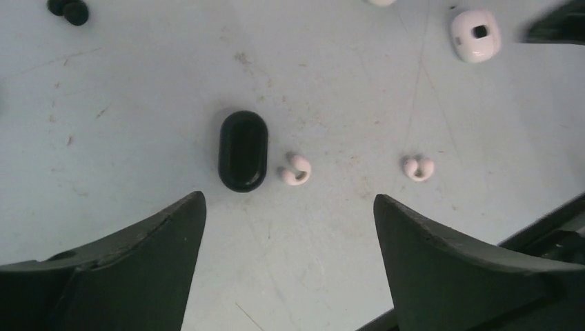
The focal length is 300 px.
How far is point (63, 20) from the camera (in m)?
0.235
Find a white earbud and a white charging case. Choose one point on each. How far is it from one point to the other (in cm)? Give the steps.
White earbud: pixel (419, 169), depth ≈ 28.7 cm
White charging case: pixel (476, 36), depth ≈ 29.5 cm
Offset in the image plane ≈ 14.7 cm
Depth offset = 29.5 − 28.7 = 0.8 cm
Total distance = √(offset in the image plane² + depth offset²) = √(14.7² + 0.8²) = 14.7 cm
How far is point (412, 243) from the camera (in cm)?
10.2
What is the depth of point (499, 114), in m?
0.320
